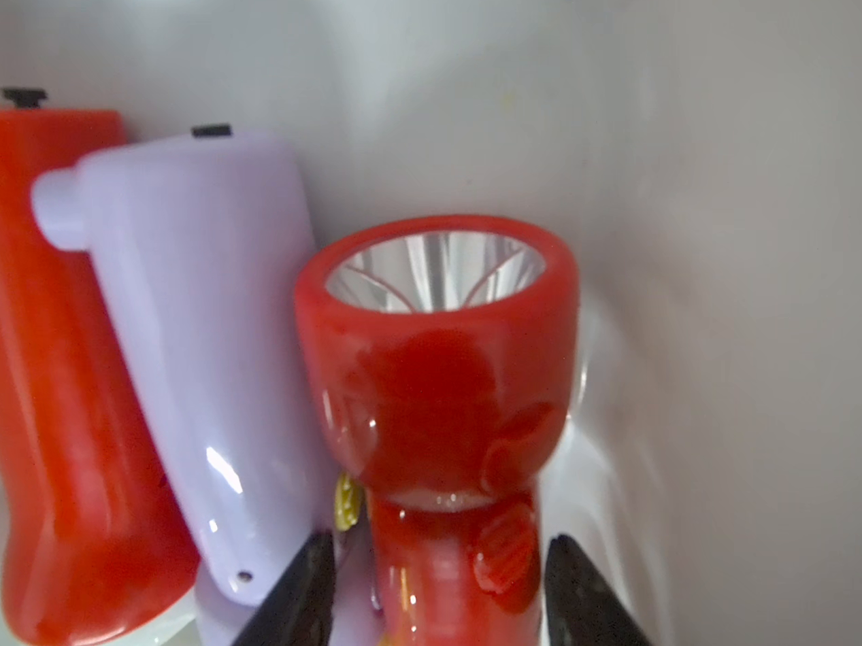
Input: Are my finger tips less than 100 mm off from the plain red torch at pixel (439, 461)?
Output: yes
